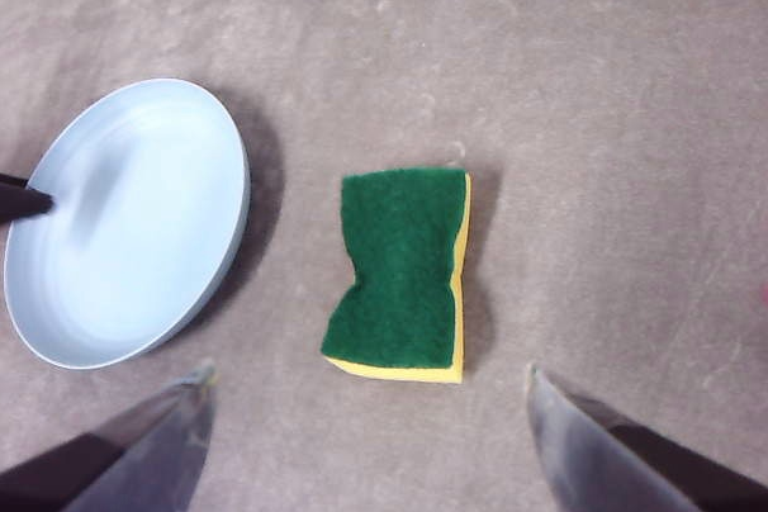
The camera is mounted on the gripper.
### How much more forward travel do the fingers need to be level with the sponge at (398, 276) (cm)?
13.7 centimetres in the pointing direction.

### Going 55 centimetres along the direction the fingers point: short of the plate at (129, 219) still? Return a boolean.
false

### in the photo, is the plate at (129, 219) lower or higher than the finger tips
In the photo, the plate at (129, 219) appears higher than the finger tips.

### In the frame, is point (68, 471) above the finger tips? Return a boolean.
False.

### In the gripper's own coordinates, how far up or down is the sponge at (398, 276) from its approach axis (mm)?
You'd move 29 millimetres down.

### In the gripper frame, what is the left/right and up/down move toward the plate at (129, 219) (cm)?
The gripper should go 16.9 centimetres left and 4.0 centimetres down.

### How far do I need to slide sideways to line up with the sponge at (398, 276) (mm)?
12 millimetres right.

